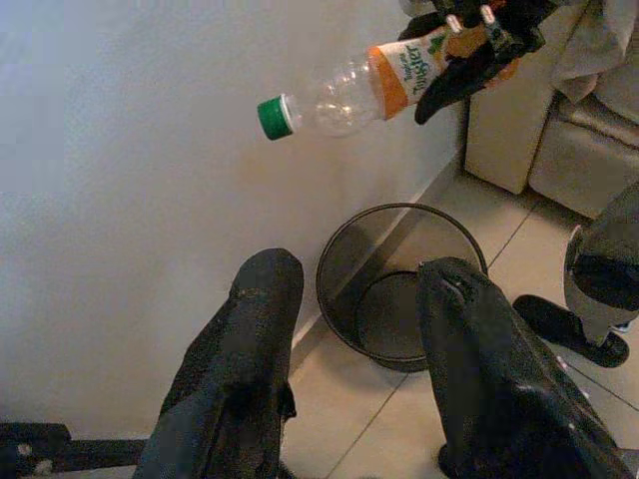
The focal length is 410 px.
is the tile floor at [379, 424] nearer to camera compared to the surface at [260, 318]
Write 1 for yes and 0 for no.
0

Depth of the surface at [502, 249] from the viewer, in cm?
86.2 cm

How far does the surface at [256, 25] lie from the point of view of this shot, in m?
0.379 m

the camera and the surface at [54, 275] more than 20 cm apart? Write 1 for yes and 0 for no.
1

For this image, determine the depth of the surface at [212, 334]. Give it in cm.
6.9 cm

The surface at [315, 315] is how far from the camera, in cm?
80.2 cm

